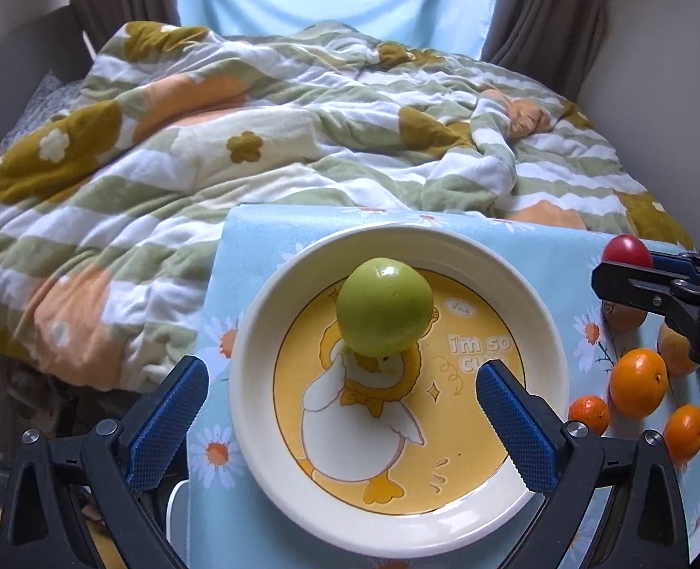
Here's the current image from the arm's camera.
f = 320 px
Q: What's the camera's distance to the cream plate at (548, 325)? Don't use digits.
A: one hundred eighty millimetres
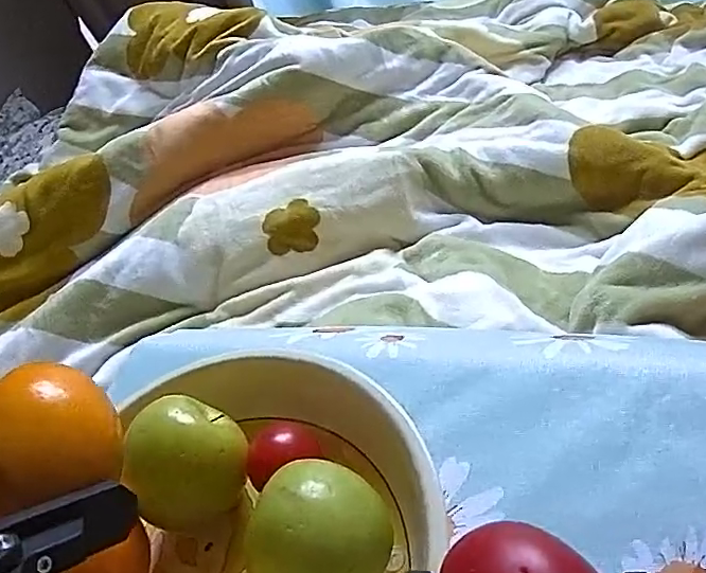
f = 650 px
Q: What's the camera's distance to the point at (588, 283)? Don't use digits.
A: four hundred ninety-five millimetres
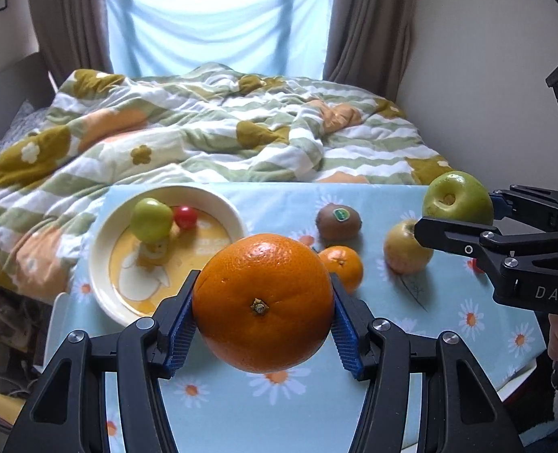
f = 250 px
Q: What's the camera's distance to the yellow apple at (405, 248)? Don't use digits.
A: two hundred seventy-nine millimetres
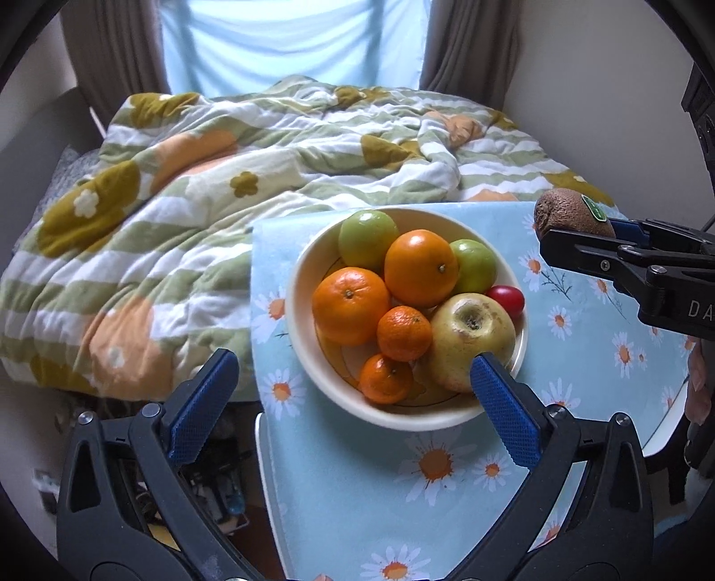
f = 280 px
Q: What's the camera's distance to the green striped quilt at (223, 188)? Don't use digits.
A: five hundred forty-four millimetres
